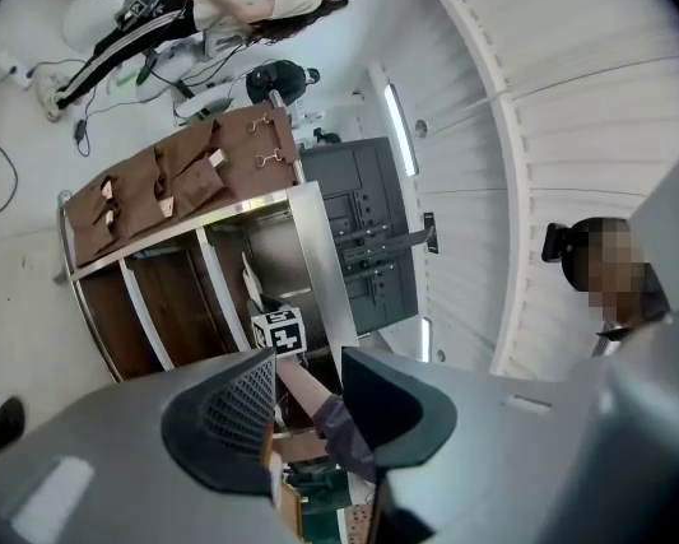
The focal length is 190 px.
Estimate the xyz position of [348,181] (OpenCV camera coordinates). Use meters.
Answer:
(0.059, -0.511, 1.020)

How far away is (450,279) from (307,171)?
2.670 meters

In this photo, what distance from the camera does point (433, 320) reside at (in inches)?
137.22

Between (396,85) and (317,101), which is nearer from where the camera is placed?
(396,85)

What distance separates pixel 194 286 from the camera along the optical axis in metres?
0.740

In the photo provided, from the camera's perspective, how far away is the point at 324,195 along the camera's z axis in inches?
39.66

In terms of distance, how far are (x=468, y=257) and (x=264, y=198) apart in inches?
104.10

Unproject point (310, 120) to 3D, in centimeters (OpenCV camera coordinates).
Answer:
(-51.2, -301.8, 312.9)

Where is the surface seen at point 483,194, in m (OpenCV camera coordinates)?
(1.583, -0.803, 1.765)

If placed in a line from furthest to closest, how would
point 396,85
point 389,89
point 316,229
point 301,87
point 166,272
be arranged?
point 396,85 > point 389,89 > point 301,87 > point 166,272 > point 316,229

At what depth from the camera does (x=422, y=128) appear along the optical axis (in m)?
1.708

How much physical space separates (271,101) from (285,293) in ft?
2.481

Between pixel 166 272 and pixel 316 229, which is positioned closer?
pixel 316 229

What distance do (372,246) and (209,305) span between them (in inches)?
35.33

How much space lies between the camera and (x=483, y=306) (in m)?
2.206

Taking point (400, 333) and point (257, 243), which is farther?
point (400, 333)

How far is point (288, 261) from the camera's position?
33.67 inches

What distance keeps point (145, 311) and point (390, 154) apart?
140.4cm

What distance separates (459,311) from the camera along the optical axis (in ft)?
8.935

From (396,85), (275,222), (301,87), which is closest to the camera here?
(275,222)

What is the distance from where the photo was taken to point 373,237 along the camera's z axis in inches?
41.00

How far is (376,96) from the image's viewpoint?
8.575ft

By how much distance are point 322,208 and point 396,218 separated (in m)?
0.819
